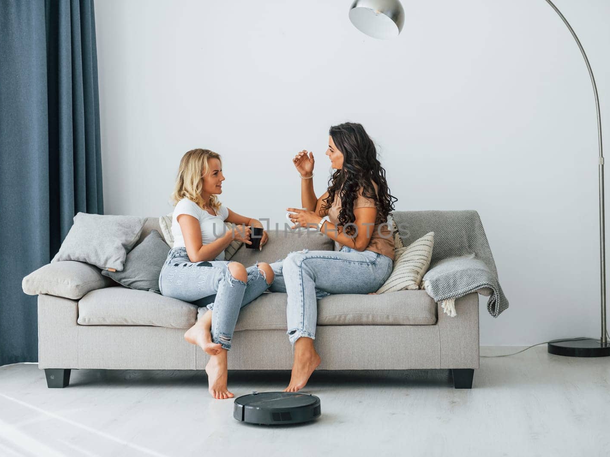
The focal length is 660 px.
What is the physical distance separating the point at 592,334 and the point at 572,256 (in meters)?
0.45

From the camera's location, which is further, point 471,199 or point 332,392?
point 471,199

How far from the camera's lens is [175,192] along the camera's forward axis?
2973 millimetres

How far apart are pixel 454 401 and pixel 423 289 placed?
19.2 inches

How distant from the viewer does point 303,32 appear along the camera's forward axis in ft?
12.5

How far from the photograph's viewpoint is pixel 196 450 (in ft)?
6.25

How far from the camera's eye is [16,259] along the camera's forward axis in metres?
3.31

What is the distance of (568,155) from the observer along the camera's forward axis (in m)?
3.61

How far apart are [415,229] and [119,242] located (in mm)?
1376

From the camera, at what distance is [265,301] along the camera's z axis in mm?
2685

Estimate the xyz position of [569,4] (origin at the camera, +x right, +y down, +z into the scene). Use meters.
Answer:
(1.44, -1.22, 3.59)

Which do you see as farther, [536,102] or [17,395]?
[536,102]

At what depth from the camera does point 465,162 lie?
145 inches

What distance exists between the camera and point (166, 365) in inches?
106

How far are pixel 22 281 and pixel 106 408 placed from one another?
2.36ft

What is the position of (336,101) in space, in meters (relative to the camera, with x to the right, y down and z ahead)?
(0.18, -0.73, 3.78)

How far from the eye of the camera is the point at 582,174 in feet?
11.8

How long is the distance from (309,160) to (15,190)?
58.5 inches

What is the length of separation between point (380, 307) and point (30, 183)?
6.33 ft

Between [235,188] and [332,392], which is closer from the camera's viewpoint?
[332,392]

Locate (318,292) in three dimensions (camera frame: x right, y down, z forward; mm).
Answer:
(55, 267, 2746)
